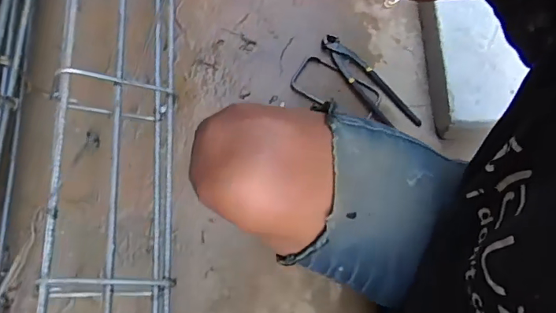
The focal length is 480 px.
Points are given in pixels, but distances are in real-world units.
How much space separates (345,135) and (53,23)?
2.224ft

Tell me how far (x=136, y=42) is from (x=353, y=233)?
0.575 metres

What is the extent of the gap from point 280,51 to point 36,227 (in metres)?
0.468

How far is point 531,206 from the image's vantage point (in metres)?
0.303

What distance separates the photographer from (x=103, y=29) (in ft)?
2.719

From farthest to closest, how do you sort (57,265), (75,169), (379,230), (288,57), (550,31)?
1. (288,57)
2. (75,169)
3. (57,265)
4. (379,230)
5. (550,31)

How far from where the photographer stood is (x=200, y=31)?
82.4 centimetres

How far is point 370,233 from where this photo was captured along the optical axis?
0.389m

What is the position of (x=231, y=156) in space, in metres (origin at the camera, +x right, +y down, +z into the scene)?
(-0.033, 0.000, 0.337)

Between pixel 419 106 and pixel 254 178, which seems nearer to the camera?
pixel 254 178

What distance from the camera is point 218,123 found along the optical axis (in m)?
0.368

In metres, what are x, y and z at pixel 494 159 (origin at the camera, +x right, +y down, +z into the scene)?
(0.155, 0.002, 0.345)

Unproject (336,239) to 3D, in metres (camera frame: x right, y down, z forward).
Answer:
(0.045, 0.064, 0.372)

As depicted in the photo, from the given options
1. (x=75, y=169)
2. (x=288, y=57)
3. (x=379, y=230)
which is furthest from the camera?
(x=288, y=57)

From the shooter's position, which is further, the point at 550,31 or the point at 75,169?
the point at 75,169

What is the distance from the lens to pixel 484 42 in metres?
0.756

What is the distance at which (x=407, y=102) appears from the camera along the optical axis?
0.794m

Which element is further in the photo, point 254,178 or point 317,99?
point 317,99

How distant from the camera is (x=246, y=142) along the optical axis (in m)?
0.339

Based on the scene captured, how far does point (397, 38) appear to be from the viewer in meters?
0.838

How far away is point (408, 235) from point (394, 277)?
2.33 inches

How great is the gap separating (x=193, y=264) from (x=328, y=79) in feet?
1.194

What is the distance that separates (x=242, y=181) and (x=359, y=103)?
48.7 cm
